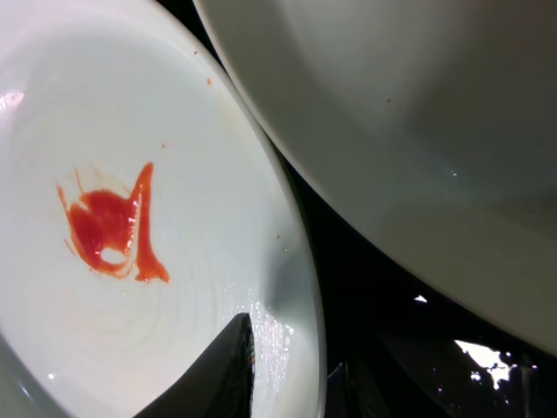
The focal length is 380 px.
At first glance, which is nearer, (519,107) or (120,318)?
(519,107)

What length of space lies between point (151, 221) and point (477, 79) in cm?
9.2

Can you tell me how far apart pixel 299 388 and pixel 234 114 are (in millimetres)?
71

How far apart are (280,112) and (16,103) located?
10.9cm

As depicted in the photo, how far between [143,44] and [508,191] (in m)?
0.093

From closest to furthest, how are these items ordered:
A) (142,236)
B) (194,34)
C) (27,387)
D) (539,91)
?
(539,91)
(194,34)
(142,236)
(27,387)

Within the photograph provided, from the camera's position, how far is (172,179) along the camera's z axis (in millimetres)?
106

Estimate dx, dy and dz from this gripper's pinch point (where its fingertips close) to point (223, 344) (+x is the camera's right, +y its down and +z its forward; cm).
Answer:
(-1.5, -0.7, -1.7)

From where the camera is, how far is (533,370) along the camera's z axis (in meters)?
0.081

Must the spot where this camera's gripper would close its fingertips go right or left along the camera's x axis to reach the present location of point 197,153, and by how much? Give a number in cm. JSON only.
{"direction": "left", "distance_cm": 2.5}

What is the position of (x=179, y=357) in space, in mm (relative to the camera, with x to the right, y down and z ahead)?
(-32, 47, 121)

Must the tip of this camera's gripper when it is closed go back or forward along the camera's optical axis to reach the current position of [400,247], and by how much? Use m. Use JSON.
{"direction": "back", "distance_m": 0.027}

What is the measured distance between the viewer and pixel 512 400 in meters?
0.085

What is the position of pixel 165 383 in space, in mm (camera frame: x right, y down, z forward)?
(-37, 58, 126)

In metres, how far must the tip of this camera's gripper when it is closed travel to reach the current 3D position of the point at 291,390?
0.014

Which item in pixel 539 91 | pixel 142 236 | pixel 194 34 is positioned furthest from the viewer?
pixel 142 236

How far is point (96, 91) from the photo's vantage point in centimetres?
11.2

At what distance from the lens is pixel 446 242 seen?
0.068m

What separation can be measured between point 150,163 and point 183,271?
3.3 cm

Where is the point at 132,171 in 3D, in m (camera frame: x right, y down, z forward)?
(-0.043, -0.011, 0.113)

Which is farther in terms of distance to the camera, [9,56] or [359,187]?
[9,56]

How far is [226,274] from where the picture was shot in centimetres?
10.5

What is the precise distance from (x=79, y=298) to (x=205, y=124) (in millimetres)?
87

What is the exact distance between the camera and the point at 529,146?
0.214ft

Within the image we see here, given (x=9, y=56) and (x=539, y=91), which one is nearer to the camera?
(x=539, y=91)

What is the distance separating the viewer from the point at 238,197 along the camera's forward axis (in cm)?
9.7

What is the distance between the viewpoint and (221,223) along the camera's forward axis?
102mm
